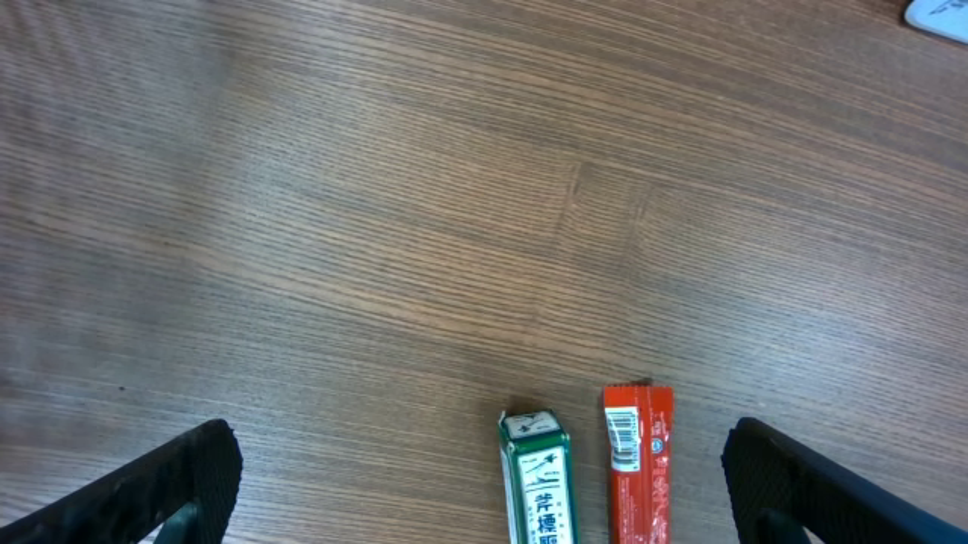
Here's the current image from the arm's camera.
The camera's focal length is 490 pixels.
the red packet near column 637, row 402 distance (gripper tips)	173 millimeters
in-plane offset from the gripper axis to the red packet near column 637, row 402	77 millimeters right and 95 millimeters down
